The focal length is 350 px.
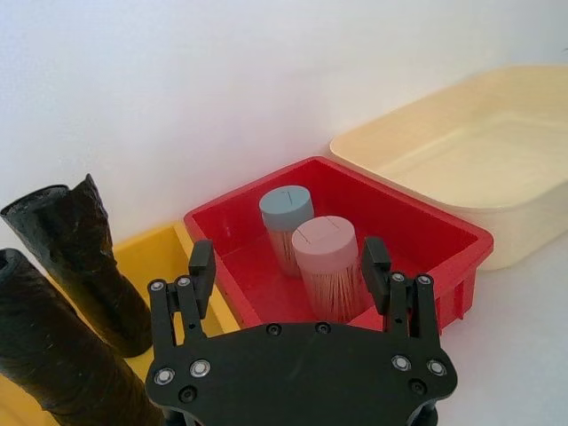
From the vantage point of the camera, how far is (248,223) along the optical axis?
427 mm

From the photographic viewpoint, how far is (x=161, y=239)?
37.7 cm

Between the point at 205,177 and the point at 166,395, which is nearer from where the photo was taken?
the point at 166,395

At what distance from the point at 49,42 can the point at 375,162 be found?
41.0 cm

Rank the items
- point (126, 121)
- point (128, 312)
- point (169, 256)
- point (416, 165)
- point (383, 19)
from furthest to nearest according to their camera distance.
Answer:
point (416, 165) > point (383, 19) > point (169, 256) > point (126, 121) > point (128, 312)

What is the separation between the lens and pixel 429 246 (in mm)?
313

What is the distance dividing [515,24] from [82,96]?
64.6 cm

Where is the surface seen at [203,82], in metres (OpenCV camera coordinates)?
(-0.084, -0.139, 0.366)

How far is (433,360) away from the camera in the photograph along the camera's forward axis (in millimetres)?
109

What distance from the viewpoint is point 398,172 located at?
1.701 feet

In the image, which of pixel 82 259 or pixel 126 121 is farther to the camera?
pixel 126 121

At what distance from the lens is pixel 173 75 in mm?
349

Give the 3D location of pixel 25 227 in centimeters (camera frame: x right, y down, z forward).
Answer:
(-17.9, 0.9, 24.0)

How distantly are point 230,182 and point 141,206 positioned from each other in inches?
4.12

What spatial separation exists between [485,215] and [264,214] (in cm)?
19.0

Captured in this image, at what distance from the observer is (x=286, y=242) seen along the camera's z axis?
1.115 ft

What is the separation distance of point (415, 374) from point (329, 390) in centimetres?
2.7

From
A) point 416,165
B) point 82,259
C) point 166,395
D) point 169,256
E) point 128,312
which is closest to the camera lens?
point 166,395

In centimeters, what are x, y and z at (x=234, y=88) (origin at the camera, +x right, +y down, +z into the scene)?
(-5.3, -13.9, 38.5)

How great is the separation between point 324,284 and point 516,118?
0.500 meters

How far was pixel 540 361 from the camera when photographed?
253 mm

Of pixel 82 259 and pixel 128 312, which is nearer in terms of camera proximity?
pixel 82 259

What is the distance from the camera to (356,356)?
108mm
